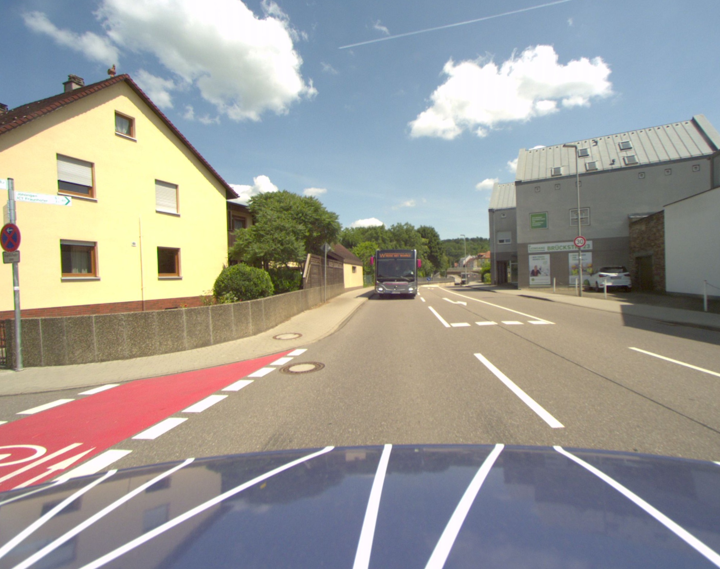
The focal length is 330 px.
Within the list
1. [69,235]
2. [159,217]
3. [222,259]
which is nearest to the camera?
[69,235]

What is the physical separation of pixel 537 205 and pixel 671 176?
8.10 m

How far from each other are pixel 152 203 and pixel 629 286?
79.2 ft

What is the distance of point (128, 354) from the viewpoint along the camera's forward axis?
7.36m

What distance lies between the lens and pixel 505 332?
8.43 metres

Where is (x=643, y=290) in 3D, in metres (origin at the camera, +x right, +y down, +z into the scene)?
(18.49, 0.38, 19.80)

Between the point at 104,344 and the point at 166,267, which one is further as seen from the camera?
the point at 166,267

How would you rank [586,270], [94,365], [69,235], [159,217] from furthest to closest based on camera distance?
[586,270]
[159,217]
[69,235]
[94,365]

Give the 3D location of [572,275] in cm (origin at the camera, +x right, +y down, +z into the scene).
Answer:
(1588, -62, 2308)

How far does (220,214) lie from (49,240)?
6.62 meters

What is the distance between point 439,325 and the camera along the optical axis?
33.4ft

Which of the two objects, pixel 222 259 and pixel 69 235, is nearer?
pixel 69 235

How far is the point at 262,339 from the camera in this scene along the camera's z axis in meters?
9.18

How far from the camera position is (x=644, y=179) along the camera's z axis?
20498 mm

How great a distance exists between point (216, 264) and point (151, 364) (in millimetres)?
9805

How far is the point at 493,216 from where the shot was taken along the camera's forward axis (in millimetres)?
35685

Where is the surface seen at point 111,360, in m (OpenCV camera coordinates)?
(-5.03, 1.55, 7.31)

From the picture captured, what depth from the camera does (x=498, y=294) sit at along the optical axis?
22.5 m

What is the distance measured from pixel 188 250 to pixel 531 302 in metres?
16.4

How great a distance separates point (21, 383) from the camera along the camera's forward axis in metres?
6.83

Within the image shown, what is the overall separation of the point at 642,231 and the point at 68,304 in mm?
28419

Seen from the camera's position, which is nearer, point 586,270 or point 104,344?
point 104,344

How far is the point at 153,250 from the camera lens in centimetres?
1380
